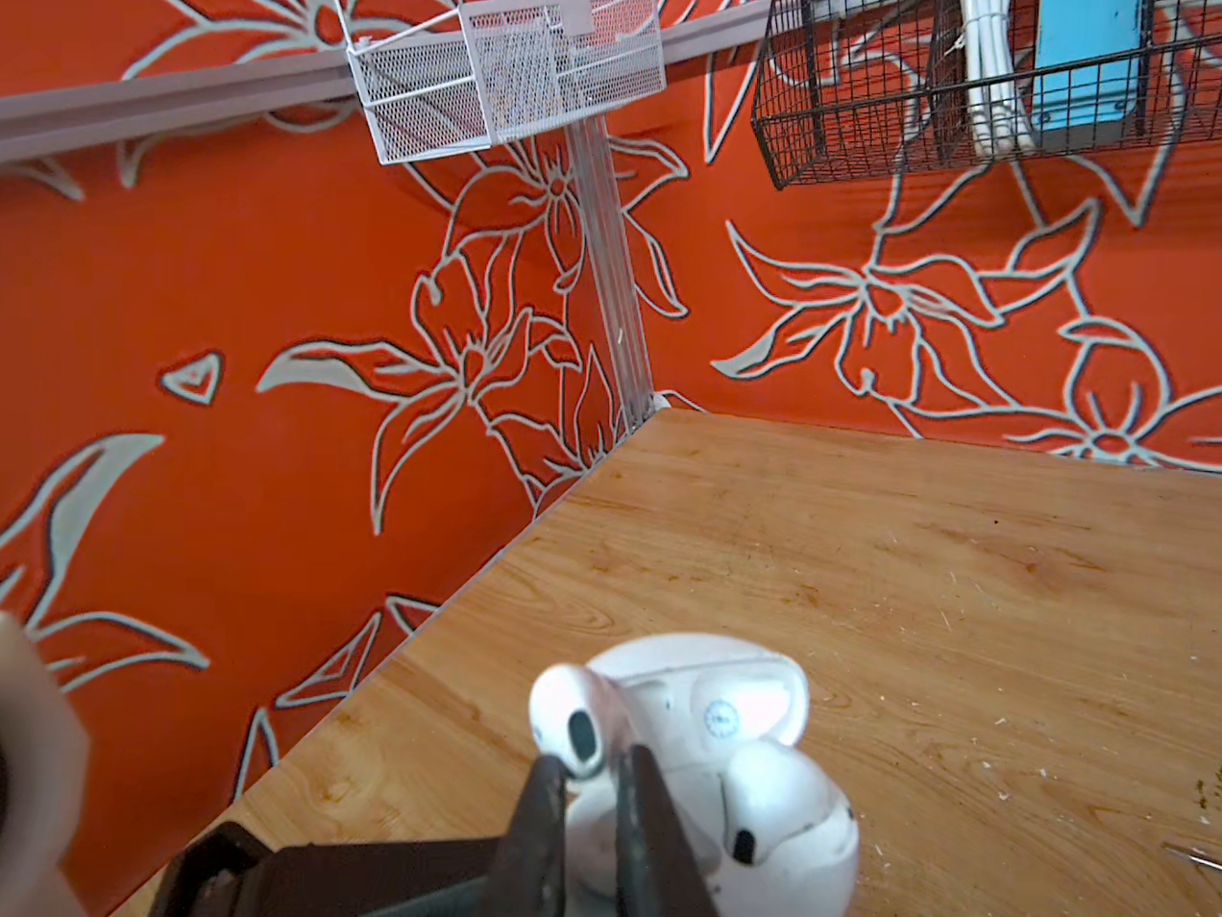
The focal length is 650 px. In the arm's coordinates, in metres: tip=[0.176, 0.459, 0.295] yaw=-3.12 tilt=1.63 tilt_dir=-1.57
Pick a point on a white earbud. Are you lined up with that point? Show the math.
White earbud: pixel (571, 720)
Going straight down, the gripper lands at: (608, 841)
Gap right in the picture ≈ -0.002 m
Gap up in the picture ≈ 0.010 m
Picture right, in the arm's axes = (cos(yaw), sin(yaw)) = (cos(-3.12), sin(-3.12)) = (-1.000, -0.022)
Picture up, in the arm's axes = (-sin(yaw), cos(yaw)) = (0.022, -1.000)
Move = gap right * picture right + gap up * picture up = -0.002 * (-1.000, -0.022) + 0.010 * (0.022, -1.000) = (0.002, -0.010) m
Goal = tip + move = (0.176, 0.459) + (0.002, -0.010) = (0.178, 0.449) m
Distance to move = sqrt(0.002^2 + (-0.010)^2) = 0.010 m
Lined up (within 0.02 m)? 0.010 < 0.02, so yes
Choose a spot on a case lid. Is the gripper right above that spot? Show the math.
Case lid: pixel (734, 683)
Going straight down, the gripper lands at: (608, 841)
Gap right in the picture ≈ 0.024 m
Gap up in the picture ≈ 0.022 m
Picture right, in the arm's axes = (cos(yaw), sin(yaw)) = (cos(-3.12), sin(-3.12)) = (-1.000, -0.022)
Picture up, in the arm's axes = (-sin(yaw), cos(yaw)) = (0.022, -1.000)
Move = gap right * picture right + gap up * picture up = 0.024 * (-1.000, -0.022) + 0.022 * (0.022, -1.000) = (-0.024, -0.023) m
Goal = tip + move = (0.176, 0.459) + (-0.024, -0.023) = (0.152, 0.436) m
Distance to move = sqrt((-0.024)^2 + (-0.023)^2) = 0.033 m
Lined up (within 0.02 m)? 0.033 >= 0.02, so no
